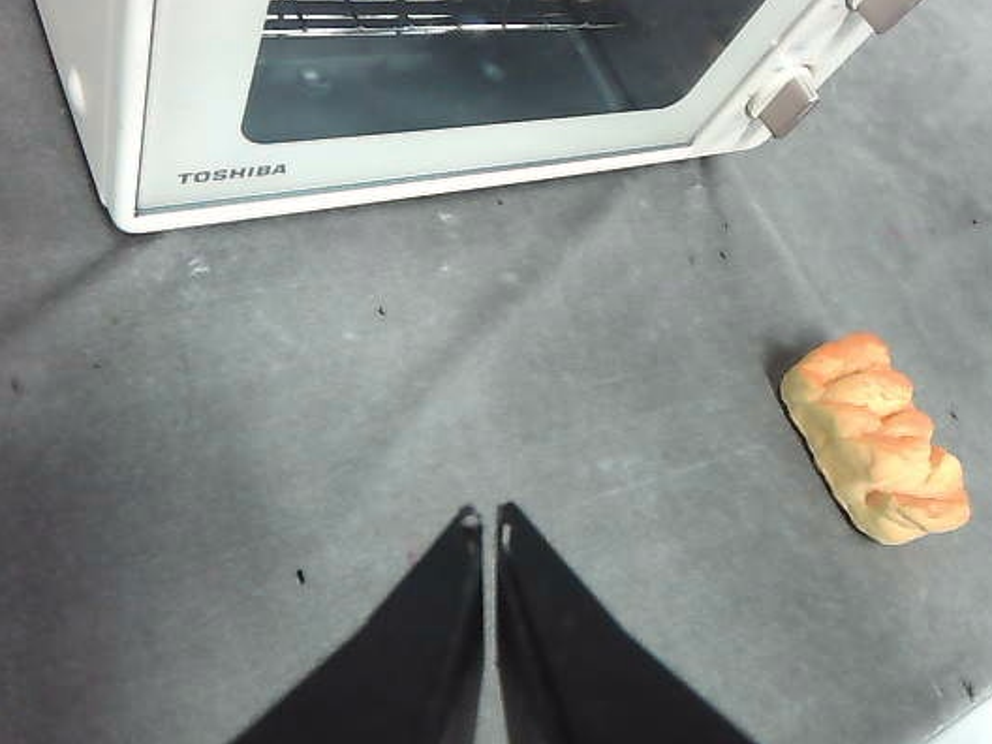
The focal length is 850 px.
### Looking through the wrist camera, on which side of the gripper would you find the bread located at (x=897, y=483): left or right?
right

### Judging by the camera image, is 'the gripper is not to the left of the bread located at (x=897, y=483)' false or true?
false

